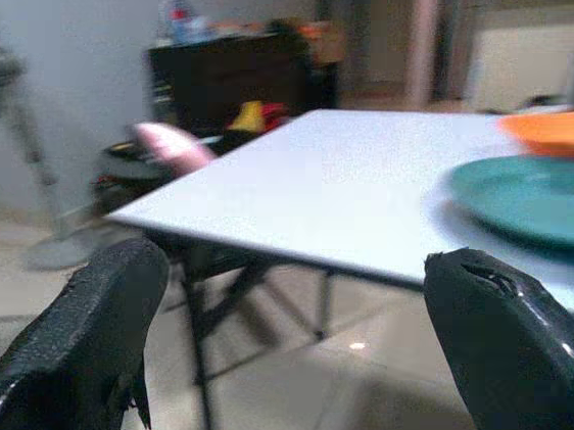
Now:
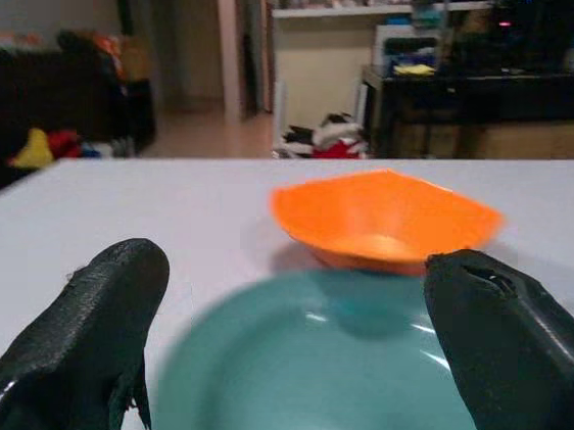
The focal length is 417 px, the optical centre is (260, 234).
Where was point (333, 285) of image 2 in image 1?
[557, 167]
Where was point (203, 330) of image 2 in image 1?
[467, 177]
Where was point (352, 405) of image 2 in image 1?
[570, 221]
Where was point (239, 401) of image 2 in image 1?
[492, 212]
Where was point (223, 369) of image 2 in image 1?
[480, 197]
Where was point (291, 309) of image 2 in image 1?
[524, 178]
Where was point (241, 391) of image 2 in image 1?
[492, 209]
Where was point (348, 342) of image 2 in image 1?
[567, 198]
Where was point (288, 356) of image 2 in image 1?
[522, 200]
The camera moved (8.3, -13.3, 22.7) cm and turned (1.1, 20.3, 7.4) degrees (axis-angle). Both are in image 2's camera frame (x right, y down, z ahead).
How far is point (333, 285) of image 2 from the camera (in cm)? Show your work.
In image 1: (557, 167)
Lens distortion: small
Without the rotation = (557, 167) rotated by (-1.1, -20.3, -7.4) degrees = (364, 162)
Disparity in y = 162 - 285 = -123 px
Pixels from centre = 162 - 234 = -72 px
Depth = (focal length * move down - pixels from centre * move ahead) / disparity = (417 * (-13.3) - (-72) * 22.7) / (-123) = (-5546.1 - (-1634.4)) / (-123) = -3911.7 / (-123) = 31.8 cm
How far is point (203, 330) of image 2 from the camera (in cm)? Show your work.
In image 1: (467, 177)
Lens distortion: small
Without the rotation = (467, 177) rotated by (-1.1, -20.3, -7.4) degrees = (297, 176)
Disparity in y = 176 - 330 = -154 px
Pixels from centre = 176 - 234 = -58 px
Depth = (focal length * move down - pixels from centre * move ahead) / disparity = (417 * (-13.3) - (-58) * 22.7) / (-154) = (-5546.1 - (-1316.6)) / (-154) = -4229.5 / (-154) = 27.5 cm
